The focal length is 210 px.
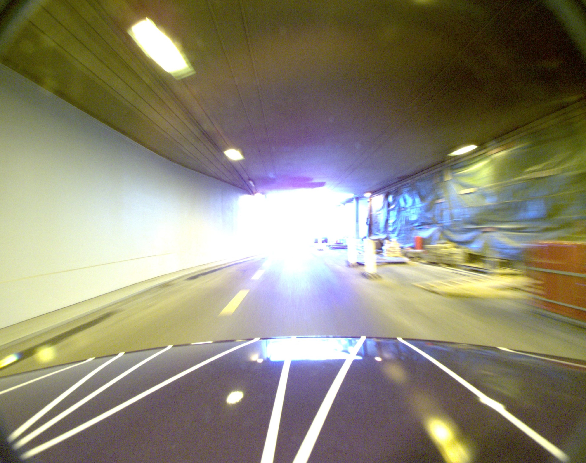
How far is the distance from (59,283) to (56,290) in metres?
0.13

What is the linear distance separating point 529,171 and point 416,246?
5.23 metres

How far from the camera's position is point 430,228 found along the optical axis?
10.1 m

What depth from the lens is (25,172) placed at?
145 inches

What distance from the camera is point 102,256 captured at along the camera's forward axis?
17.0ft

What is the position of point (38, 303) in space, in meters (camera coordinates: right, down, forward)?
(-4.78, 1.29, 3.85)

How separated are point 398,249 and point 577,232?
233 inches

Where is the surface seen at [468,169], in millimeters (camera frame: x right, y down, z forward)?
(6790, -2505, 8003)

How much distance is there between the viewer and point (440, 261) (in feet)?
26.5

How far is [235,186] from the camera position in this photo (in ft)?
39.4

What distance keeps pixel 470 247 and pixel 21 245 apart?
12313 millimetres

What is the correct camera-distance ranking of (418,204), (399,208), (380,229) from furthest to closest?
(380,229) > (399,208) > (418,204)

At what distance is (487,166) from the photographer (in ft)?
23.7

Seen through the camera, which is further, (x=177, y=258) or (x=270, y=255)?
(x=270, y=255)

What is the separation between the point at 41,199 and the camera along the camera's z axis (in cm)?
393

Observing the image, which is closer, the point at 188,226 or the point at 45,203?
the point at 45,203

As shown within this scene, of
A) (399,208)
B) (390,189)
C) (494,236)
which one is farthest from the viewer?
(390,189)

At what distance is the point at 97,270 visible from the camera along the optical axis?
506 cm

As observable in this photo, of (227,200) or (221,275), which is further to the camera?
(227,200)

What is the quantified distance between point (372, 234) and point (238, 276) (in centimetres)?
1215

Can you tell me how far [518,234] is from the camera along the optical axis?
6251mm

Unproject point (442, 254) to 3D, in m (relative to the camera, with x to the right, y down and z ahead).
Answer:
(5.78, 0.80, 8.03)

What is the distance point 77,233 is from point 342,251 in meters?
14.6
